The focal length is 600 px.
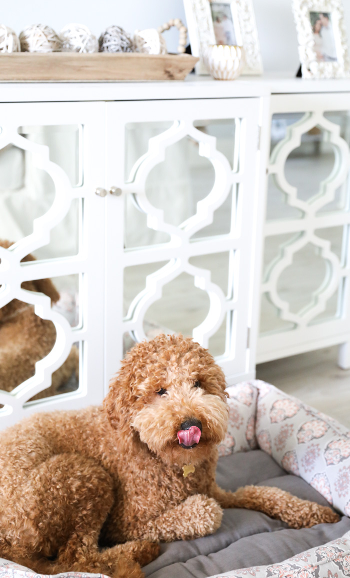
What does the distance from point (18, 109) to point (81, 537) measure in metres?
0.79

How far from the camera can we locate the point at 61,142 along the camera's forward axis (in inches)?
50.0

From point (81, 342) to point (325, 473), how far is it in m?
0.62

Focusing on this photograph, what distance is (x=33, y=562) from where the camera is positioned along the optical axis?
0.91 metres

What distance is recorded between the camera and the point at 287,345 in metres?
1.86

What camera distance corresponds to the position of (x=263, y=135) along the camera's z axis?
1.51m

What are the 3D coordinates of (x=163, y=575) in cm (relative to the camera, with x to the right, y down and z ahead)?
(-2, 47, 98)

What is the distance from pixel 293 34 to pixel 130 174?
1.09 m

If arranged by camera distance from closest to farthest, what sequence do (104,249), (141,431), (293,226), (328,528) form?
(141,431) < (328,528) < (104,249) < (293,226)

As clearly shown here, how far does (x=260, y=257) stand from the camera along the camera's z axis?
5.28 feet

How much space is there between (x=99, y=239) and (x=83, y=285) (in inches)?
4.4

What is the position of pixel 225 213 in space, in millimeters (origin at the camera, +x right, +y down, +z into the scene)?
(135, -200, 1582)

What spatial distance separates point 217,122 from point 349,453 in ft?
2.69

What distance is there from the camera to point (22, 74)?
4.05ft

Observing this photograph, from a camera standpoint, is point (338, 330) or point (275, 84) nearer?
point (275, 84)

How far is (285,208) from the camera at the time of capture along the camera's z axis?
1819 mm

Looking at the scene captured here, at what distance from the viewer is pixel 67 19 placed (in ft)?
5.54

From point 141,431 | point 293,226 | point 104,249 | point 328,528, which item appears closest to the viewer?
point 141,431

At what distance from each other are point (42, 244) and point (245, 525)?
0.70 meters

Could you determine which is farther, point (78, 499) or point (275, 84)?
point (275, 84)

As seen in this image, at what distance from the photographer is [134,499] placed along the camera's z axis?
103cm

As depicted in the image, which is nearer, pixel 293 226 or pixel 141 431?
pixel 141 431

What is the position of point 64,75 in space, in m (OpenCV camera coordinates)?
(-0.24, -0.46, 1.28)
